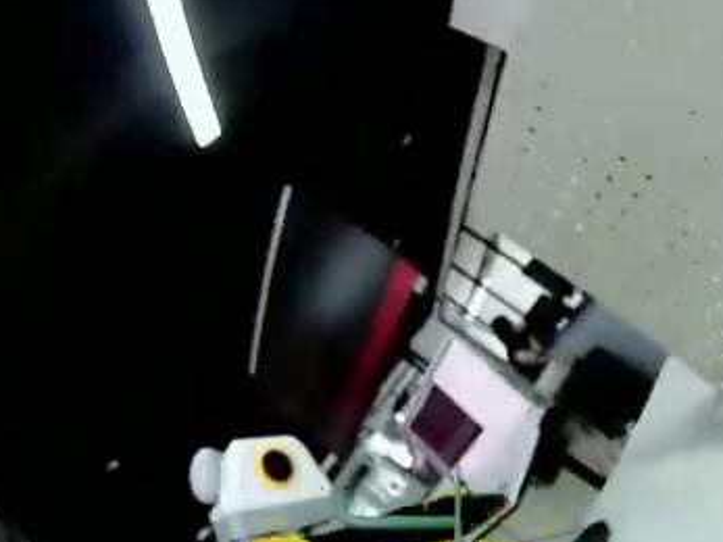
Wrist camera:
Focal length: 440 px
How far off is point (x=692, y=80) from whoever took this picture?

~0.205 m

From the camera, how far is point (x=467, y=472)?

~0.929 m

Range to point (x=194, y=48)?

~1.568 m

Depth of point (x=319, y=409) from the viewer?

~1.033 m

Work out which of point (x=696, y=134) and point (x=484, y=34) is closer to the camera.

Point (x=696, y=134)

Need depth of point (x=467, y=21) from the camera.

~2.720 m

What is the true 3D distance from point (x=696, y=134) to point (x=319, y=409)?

~0.972 m

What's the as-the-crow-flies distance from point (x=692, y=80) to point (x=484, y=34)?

~2.985 m

